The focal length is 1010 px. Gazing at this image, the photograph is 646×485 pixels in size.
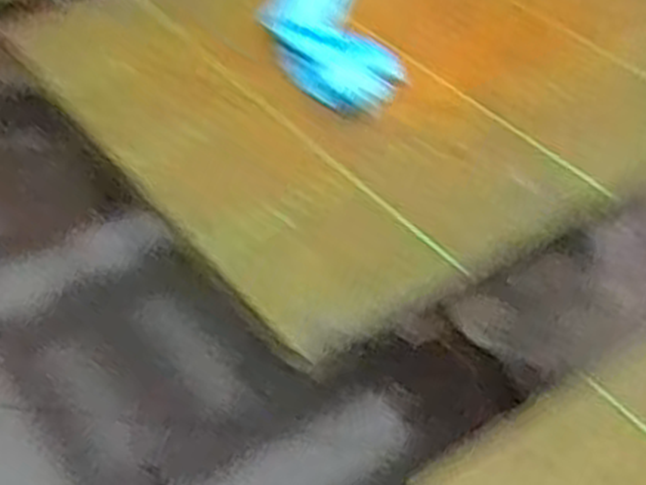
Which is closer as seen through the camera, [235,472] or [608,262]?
[608,262]

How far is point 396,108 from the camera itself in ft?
2.184

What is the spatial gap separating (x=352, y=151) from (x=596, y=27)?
242 millimetres

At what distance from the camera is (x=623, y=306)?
54.3 centimetres

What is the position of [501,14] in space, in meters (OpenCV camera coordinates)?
(0.136, -0.173, 0.777)

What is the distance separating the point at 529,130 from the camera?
2.066 ft

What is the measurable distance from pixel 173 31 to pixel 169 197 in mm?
205

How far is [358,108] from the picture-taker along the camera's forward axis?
666 mm

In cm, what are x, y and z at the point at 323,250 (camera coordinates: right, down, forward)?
(0.0, 0.5, 55.4)

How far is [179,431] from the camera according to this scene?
68.20 inches

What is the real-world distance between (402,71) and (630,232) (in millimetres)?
208

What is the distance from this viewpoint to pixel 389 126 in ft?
2.143

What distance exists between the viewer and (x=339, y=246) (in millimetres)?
556

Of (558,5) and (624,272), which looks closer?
(624,272)

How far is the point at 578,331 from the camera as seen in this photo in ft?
1.761

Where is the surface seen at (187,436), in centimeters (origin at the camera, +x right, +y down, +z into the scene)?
(-23.2, 33.2, 172.3)

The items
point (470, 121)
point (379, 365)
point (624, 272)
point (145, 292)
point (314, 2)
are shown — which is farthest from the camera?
point (145, 292)

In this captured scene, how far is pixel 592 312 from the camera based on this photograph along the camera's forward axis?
21.30 inches

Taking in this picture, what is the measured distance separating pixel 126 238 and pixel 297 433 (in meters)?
0.856

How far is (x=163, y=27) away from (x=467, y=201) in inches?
11.70

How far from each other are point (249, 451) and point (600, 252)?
1226 mm

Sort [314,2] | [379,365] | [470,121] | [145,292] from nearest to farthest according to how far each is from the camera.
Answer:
[470,121], [314,2], [379,365], [145,292]

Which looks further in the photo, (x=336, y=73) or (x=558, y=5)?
(x=558, y=5)
